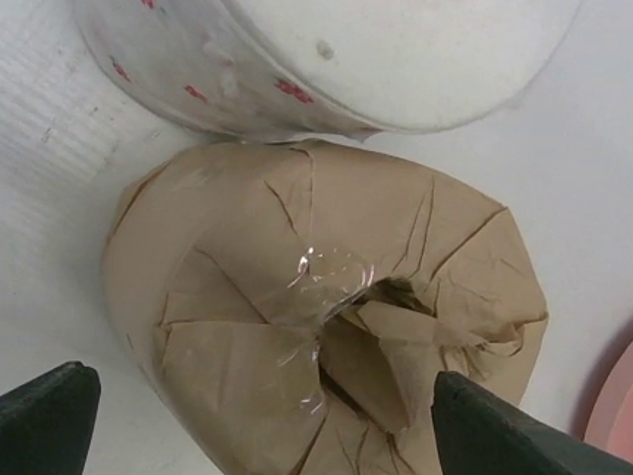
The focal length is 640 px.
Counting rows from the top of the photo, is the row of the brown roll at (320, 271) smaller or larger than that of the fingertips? The row number is smaller for the brown roll at (320, 271).
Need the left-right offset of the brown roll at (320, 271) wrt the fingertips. Approximately 1.3 cm right.
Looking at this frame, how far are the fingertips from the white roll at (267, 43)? Something like 7.4 cm.
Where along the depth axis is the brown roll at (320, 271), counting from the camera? Looks like 14.6 cm.
